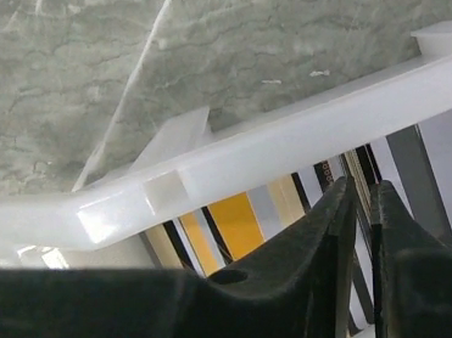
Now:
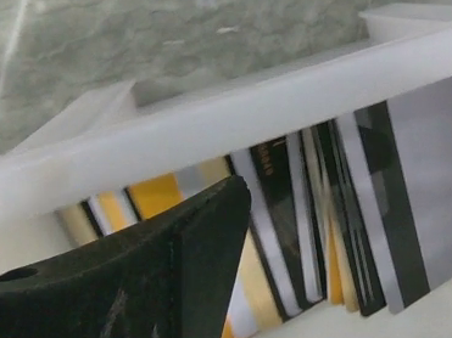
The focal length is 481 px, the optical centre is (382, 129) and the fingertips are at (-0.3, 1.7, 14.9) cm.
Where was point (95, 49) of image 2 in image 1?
[203, 83]
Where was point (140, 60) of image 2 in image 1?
[241, 95]
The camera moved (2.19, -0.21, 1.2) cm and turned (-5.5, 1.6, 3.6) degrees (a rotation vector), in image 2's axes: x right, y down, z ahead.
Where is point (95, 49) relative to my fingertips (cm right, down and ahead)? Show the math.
Same point in image 1: (203, 83)
Lens distortion: small
Without the rotation = (203, 83) rotated by (5.5, -1.6, -3.6) degrees = (181, 47)
Parallax in x = 181 - 95 = 86 px
Pixels from centre = 181 - 382 = -201 px
Depth = (focal length · move right - pixels from centre · move ahead) / parallax = (481 · 2.19 - (-201) · 1.2) / 86 = (1053.39 - (-241.2)) / 86 = 1294.59 / 86 = 15.1 cm
Right of the camera = (x - centre x) · depth / focal length = (95 - 382) · 15.1 / 481 = -9.0 cm
Down from the camera = (y - centre y) · depth / focal length = (49 - 129) · 15.1 / 481 = -2.5 cm
From the fingertips = (right, down, depth) - fingertips = (-9.0, -2.5, 15.1) - (-0.3, 1.7, 14.9) = (-8.7, -4.2, 0.2) cm
Would closing now pinch that exact spot? no
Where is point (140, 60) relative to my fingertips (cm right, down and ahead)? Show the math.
Same point in image 1: (241, 95)
Lens distortion: small
Without the rotation = (241, 95) rotated by (5.5, -1.6, -3.6) degrees = (221, 57)
Parallax in x = 221 - 140 = 81 px
Pixels from centre = 221 - 382 = -161 px
Depth = (focal length · move right - pixels from centre · move ahead) / parallax = (481 · 2.19 - (-161) · 1.2) / 81 = (1053.39 - (-193.2)) / 81 = 1246.59 / 81 = 15.4 cm
Right of the camera = (x - centre x) · depth / focal length = (140 - 382) · 15.4 / 481 = -7.7 cm
Down from the camera = (y - centre y) · depth / focal length = (60 - 129) · 15.4 / 481 = -2.2 cm
From the fingertips = (right, down, depth) - fingertips = (-7.7, -2.2, 15.4) - (-0.3, 1.7, 14.9) = (-7.4, -3.9, 0.5) cm
Would closing now pinch that exact spot? no
